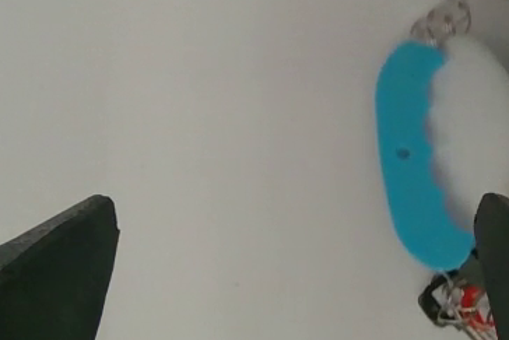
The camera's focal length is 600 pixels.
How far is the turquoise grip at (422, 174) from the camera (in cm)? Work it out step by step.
True size ≈ 11.6 cm
Opposite edges: (401, 43), (438, 271)
Apparent size = √((438 - 401)² + (271 - 43)²) = 231 px
Distance from the camera = focal length · true size / apparent size = 600 · 11.6 / 231 = 30.1 cm
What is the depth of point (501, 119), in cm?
29.7
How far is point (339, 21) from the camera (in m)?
0.33
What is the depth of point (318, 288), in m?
0.32
